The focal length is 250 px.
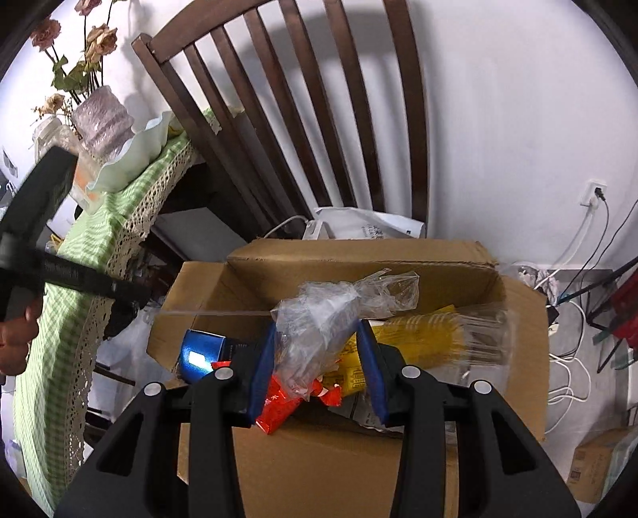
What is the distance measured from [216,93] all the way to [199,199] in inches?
10.84

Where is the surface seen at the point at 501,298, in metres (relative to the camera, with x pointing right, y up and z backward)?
(0.153, -0.029, -0.162)

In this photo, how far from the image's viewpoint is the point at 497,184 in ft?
1.397

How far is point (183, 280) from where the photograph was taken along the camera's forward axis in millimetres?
295

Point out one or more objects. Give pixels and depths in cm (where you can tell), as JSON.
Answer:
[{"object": "crumpled clear plastic bag", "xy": [331, 314]}, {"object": "yellow packet", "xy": [418, 330], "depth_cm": 24.0}, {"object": "dark slatted chair", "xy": [278, 119], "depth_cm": 31.7}]

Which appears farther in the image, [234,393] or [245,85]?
[245,85]

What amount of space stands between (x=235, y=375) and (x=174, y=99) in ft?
1.362

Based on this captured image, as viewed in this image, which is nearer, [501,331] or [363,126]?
[501,331]

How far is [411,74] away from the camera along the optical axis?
0.201 metres

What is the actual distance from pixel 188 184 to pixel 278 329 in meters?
0.493

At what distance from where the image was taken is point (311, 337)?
111mm

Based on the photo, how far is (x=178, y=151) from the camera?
12.83 inches

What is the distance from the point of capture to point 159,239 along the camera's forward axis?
0.984 meters

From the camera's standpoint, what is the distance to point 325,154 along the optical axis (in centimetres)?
34.7

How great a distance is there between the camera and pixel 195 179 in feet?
1.530

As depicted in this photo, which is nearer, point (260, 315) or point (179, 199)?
point (260, 315)

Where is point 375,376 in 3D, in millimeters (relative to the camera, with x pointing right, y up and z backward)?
(21, -40, -80)

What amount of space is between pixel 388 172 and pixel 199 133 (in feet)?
1.030
